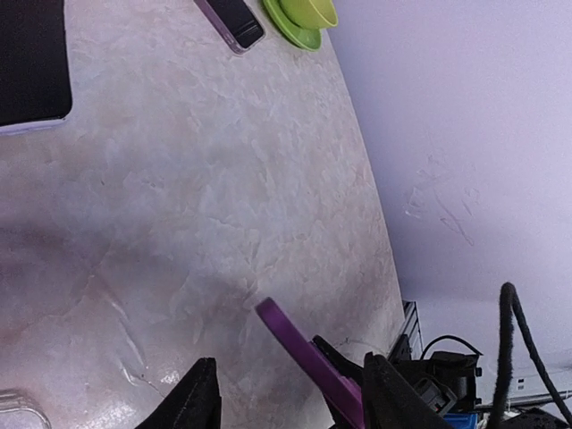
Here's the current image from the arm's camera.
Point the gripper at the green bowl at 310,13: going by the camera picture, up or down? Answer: up
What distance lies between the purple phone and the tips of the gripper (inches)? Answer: 12.8
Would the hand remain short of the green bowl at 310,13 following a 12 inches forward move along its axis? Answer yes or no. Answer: yes
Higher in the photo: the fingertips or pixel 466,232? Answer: pixel 466,232
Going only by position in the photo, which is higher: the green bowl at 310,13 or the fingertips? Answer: the green bowl at 310,13
